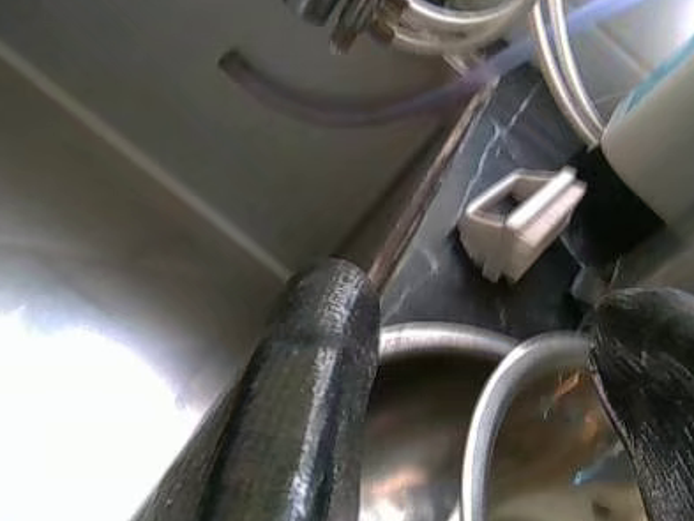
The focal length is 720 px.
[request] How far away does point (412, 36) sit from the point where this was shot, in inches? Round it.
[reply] 13 in
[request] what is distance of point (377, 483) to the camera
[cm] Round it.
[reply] 17 cm
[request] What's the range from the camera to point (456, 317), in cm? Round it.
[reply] 25 cm
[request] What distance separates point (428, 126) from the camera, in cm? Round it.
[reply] 44 cm
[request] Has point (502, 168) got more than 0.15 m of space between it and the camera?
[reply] yes
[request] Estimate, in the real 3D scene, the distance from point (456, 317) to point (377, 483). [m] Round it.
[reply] 0.09 m
